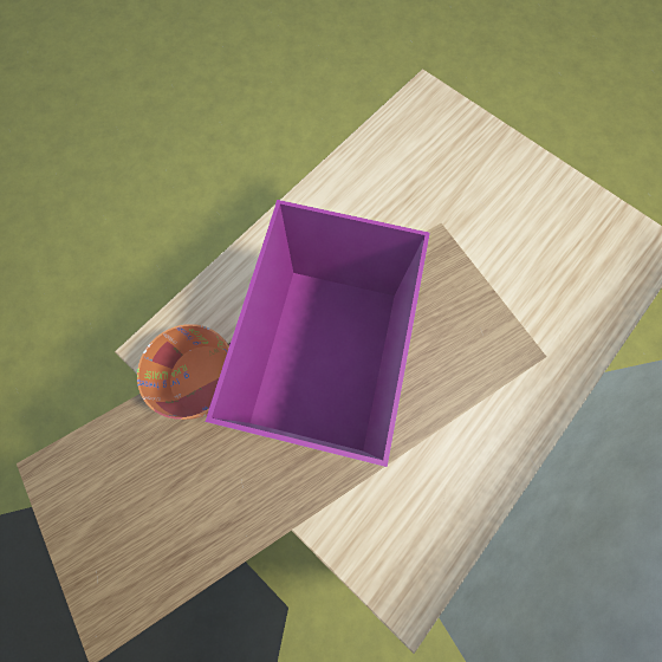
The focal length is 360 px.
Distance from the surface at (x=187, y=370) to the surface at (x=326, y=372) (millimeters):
187
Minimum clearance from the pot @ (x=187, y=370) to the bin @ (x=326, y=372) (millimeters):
17
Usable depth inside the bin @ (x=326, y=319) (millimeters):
166
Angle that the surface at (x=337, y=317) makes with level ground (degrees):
0
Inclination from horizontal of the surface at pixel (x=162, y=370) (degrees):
74
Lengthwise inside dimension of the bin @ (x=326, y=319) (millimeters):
220
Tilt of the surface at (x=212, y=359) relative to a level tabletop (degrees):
0
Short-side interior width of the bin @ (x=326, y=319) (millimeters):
151
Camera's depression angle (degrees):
74
